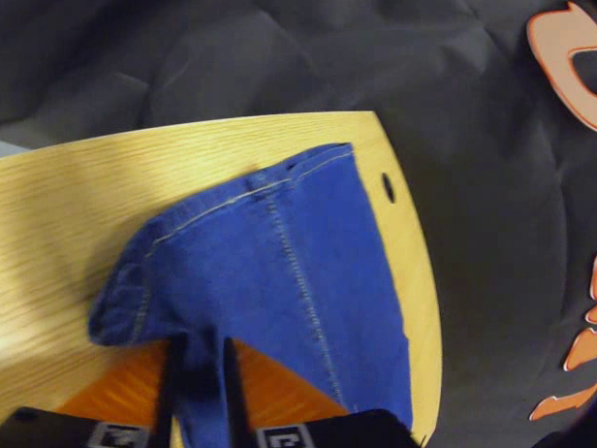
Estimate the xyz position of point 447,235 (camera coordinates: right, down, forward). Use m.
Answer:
(0.366, 0.032, 0.692)

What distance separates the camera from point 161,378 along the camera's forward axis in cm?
9.1

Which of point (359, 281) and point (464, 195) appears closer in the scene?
point (359, 281)

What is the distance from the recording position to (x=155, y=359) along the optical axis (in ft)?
0.347

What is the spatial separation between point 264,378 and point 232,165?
17.3 centimetres

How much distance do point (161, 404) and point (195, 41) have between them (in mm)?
705

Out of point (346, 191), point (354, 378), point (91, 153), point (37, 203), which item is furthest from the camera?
point (346, 191)

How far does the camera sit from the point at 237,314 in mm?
187

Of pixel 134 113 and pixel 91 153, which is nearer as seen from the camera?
pixel 91 153

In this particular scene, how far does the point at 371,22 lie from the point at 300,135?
44.9 cm

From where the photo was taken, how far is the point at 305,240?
0.273m

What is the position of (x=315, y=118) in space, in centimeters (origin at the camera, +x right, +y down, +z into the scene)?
(2.9, -15.4, 38.7)

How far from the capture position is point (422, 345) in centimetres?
58.3

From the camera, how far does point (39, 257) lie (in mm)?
101

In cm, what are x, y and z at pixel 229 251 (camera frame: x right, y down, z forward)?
(-4.4, 2.0, 19.4)

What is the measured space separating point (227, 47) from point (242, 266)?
0.596 m

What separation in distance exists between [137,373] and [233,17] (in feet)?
2.259

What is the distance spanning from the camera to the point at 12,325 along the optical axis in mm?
82

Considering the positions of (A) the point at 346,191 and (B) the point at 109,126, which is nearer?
(A) the point at 346,191

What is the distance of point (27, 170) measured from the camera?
10.2 cm

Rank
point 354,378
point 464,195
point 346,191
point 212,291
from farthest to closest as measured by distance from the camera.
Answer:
point 464,195
point 346,191
point 354,378
point 212,291

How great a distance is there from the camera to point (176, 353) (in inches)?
4.57

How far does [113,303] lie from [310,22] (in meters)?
0.675
